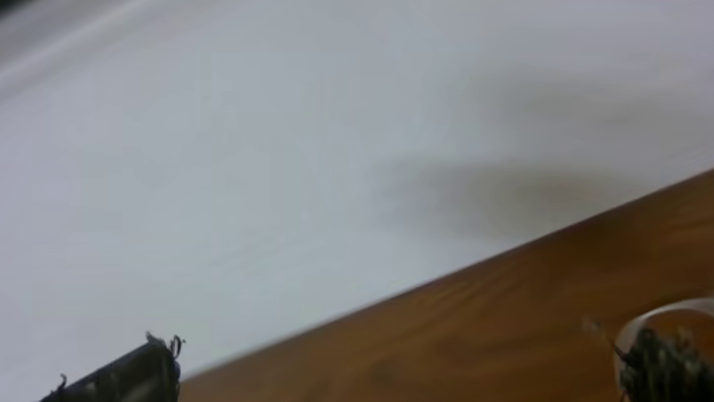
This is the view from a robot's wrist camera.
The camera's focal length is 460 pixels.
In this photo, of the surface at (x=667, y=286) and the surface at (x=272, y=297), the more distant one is the surface at (x=272, y=297).
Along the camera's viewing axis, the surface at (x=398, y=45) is 304 mm out.
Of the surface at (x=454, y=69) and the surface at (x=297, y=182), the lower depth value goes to the surface at (x=454, y=69).
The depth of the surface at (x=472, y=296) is 466 mm.
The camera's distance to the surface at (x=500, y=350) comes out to 420 mm.
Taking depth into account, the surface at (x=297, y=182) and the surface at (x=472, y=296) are 224 mm apart.
